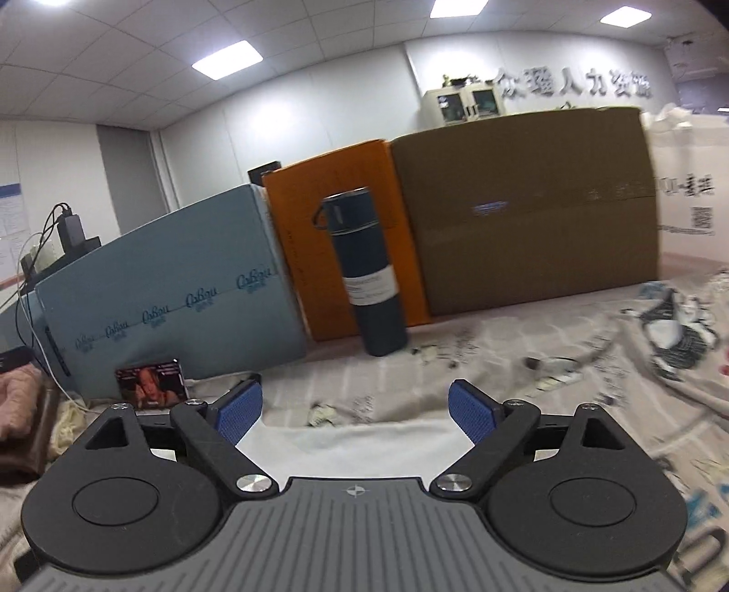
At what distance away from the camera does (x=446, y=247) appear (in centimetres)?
48.9

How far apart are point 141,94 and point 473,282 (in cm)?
358.9

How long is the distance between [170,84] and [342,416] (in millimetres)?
3641

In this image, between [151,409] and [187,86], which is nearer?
[151,409]

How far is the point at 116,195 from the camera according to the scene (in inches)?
110.19

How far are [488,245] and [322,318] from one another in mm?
284

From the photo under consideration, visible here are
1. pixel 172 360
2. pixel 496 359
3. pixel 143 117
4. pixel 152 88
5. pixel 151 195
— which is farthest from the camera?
pixel 151 195

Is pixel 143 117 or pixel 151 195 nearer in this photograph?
pixel 143 117

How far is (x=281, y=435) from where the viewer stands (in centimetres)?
32.3

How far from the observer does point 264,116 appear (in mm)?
3411

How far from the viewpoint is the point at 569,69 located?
270.2 centimetres

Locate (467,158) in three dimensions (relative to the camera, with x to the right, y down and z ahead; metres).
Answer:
(0.159, -0.201, 0.430)

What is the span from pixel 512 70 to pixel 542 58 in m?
0.48

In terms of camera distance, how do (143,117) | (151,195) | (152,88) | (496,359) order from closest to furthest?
1. (496,359)
2. (152,88)
3. (143,117)
4. (151,195)

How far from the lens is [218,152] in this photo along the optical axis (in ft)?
11.70

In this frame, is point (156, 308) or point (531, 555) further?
point (156, 308)

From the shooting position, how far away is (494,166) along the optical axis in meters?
0.42

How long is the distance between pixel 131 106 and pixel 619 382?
4024mm

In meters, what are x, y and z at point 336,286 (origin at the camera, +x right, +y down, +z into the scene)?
(-0.027, -0.025, 0.529)

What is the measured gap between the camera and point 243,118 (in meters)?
3.43

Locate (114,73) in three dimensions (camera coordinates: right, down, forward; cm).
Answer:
(-198.1, -189.8, 179.5)

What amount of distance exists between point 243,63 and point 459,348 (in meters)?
3.58

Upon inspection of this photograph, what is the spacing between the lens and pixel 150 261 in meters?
0.46
